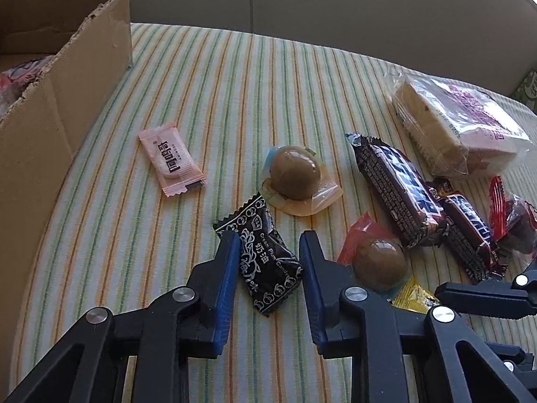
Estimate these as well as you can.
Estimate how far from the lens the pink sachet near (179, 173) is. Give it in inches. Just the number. 5.5
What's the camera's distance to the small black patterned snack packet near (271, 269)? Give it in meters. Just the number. 0.111
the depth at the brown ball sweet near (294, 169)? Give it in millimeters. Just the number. 141
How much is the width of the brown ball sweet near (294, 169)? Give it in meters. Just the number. 0.026
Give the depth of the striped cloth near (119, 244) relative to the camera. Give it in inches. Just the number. 4.5
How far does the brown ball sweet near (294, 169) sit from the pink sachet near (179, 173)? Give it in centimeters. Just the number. 5.7
